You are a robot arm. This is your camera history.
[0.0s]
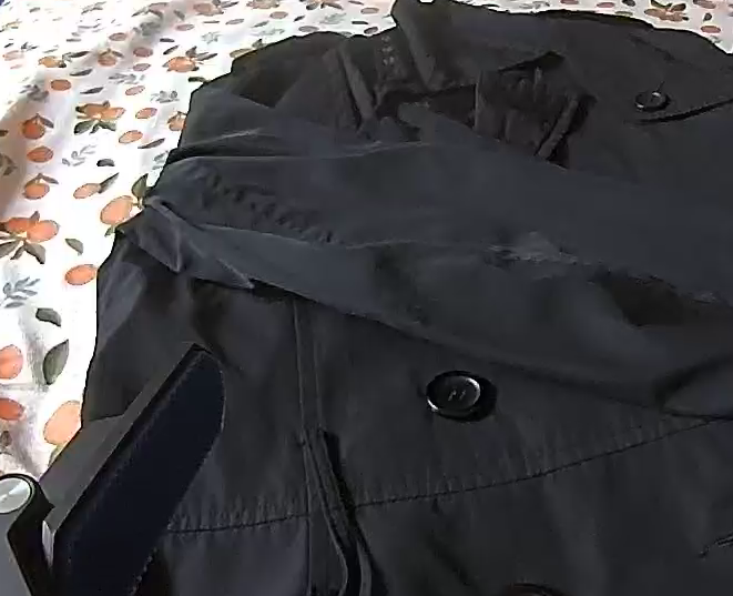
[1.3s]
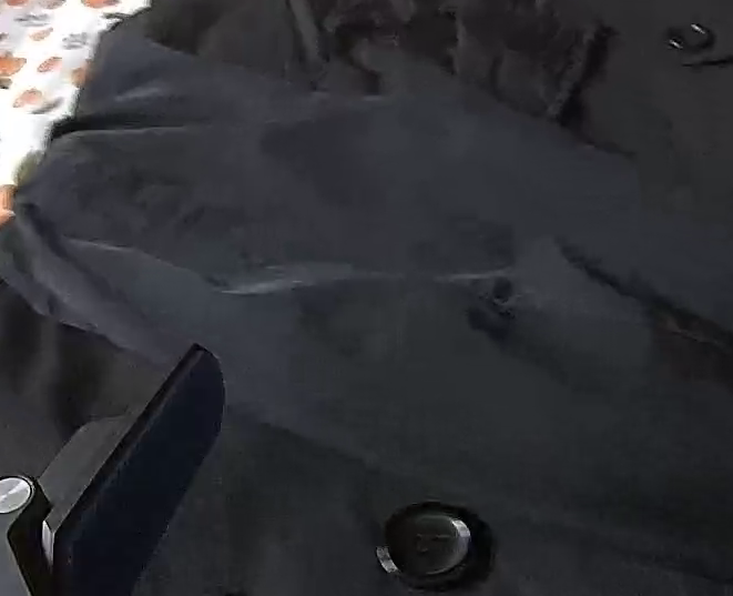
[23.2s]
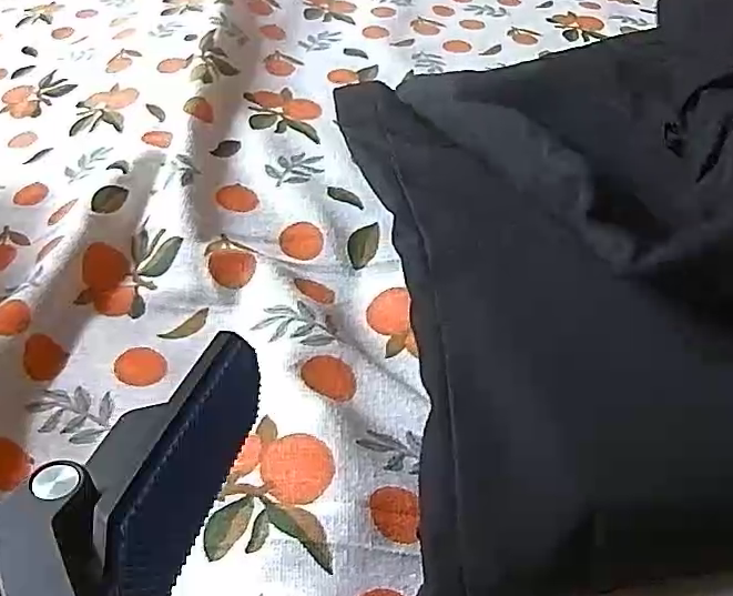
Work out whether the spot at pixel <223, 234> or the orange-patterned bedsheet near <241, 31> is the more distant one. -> That's the orange-patterned bedsheet near <241, 31>.
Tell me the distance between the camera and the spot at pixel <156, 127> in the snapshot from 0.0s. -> Depth: 51.7 centimeters.
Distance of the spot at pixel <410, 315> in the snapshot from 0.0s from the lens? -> I'd say 28.8 centimeters.
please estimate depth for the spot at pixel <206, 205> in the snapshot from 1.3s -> About 26.8 centimeters from the camera.
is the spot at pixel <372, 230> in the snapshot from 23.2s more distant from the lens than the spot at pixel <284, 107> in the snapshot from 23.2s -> No
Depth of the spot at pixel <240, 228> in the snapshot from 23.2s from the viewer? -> The camera is 31.8 centimeters from the spot at pixel <240, 228> in the snapshot from 23.2s.
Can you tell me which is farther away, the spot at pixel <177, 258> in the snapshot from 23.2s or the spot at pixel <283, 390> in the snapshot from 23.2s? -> The more distant is the spot at pixel <177, 258> in the snapshot from 23.2s.
